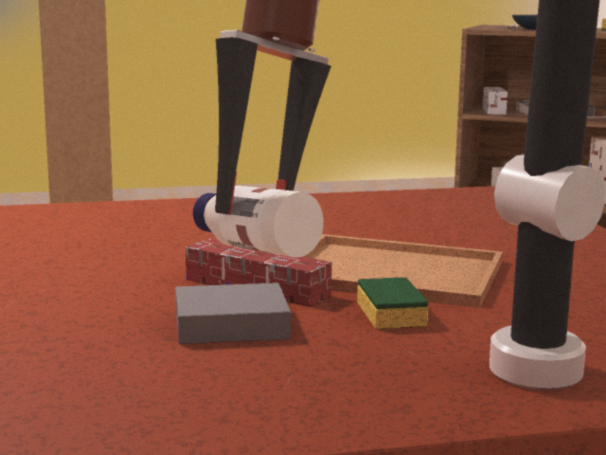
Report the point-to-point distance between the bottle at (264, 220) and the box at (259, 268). ~482 mm
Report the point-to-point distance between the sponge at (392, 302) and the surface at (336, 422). ~239 mm
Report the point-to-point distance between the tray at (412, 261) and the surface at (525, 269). ~398 mm
